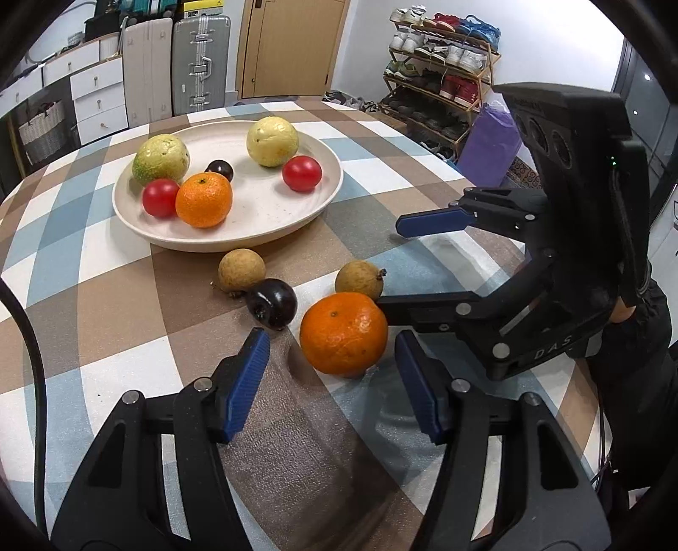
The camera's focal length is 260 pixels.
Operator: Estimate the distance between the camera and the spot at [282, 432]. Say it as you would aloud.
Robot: Ten centimetres.
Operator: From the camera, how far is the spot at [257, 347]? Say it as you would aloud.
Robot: Ten centimetres.
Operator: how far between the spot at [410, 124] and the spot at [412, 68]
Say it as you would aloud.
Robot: Forty centimetres.
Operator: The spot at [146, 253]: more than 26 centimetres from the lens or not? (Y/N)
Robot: N.
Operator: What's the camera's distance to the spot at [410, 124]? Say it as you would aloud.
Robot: One hundred forty-three centimetres.
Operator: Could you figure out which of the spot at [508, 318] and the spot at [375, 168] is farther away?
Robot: The spot at [375, 168].
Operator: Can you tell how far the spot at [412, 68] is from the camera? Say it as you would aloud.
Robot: One hundred twenty-seven centimetres.
